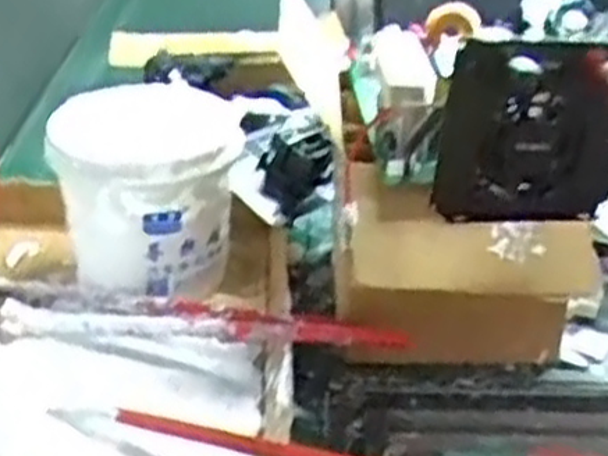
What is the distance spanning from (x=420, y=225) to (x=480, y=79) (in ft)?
0.37

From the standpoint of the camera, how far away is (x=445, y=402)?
64.9 cm

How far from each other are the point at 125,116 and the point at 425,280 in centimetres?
25.8

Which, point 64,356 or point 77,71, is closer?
point 64,356

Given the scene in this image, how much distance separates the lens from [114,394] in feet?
2.09

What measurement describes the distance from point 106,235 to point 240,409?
155mm

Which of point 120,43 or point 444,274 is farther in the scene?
point 120,43

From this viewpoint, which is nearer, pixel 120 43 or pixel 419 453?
pixel 419 453

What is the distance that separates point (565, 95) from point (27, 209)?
46.6 centimetres

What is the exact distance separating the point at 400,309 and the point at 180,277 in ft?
0.60

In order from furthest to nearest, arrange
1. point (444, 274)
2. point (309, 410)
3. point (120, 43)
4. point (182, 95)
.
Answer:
1. point (120, 43)
2. point (182, 95)
3. point (309, 410)
4. point (444, 274)

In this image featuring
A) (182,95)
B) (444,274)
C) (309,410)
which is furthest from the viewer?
(182,95)

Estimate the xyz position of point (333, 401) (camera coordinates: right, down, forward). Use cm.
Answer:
(1.9, 11.0, 65.5)

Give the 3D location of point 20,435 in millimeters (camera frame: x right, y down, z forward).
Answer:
(-165, 121, 601)

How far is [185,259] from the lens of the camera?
70.2cm

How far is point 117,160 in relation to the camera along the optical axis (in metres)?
0.66

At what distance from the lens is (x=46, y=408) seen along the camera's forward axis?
621 millimetres

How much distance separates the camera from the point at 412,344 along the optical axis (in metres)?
0.63

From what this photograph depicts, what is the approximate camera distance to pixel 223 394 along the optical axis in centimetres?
62.8

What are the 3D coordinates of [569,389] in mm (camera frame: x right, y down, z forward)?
(165, 101, 640)

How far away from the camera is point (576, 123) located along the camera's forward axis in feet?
1.83

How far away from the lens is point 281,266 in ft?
2.39

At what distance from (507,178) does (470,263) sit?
6.1cm
